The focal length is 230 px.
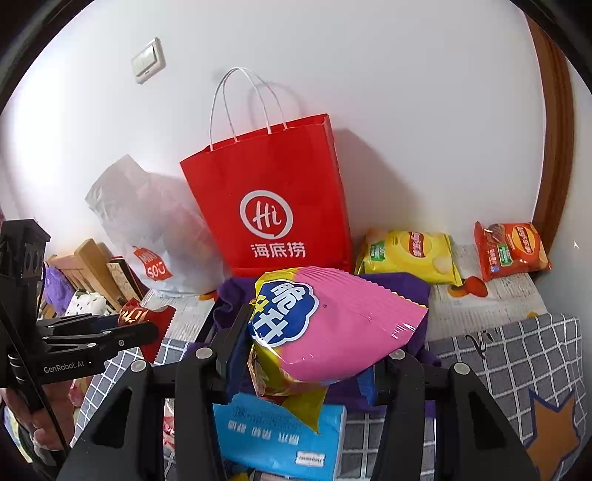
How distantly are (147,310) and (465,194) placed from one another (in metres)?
0.510

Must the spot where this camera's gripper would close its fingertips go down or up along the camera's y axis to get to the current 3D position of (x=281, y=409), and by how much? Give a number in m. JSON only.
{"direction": "down", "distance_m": 0.124}

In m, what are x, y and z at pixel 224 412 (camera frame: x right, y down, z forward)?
(-0.083, 0.176, 0.194)

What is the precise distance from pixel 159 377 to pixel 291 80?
15.57 inches

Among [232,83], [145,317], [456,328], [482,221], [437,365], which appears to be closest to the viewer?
[145,317]

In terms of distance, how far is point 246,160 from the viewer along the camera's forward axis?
0.914 ft

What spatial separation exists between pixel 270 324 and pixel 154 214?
363 mm

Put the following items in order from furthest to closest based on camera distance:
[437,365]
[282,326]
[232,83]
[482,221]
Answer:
[482,221], [232,83], [437,365], [282,326]

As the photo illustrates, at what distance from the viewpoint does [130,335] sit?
0.431ft

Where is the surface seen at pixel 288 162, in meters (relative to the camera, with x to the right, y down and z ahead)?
(-0.016, -0.112, 0.269)

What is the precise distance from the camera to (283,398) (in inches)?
3.94

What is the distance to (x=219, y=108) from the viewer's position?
0.331 m

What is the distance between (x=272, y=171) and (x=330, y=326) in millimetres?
244

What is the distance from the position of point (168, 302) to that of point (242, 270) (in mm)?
218

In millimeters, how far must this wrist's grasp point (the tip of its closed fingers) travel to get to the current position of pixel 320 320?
44

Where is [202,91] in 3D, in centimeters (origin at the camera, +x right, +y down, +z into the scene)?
(-18.0, -29.3, 31.0)

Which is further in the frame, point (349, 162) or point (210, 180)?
point (349, 162)

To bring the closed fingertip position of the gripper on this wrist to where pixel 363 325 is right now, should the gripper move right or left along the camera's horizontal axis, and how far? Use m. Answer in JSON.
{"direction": "right", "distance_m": 0.022}

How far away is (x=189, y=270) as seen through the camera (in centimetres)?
40.4

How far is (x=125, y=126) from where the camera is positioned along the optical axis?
0.360 metres

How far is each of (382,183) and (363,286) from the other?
0.331m

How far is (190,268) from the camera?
1.323 feet

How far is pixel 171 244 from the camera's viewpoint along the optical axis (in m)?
0.365

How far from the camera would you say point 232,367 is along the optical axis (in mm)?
71

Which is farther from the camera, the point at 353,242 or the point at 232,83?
the point at 353,242

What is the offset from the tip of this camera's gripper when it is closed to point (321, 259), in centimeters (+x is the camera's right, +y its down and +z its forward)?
(3.1, -2.4, 23.1)

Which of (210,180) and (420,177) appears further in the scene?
(420,177)
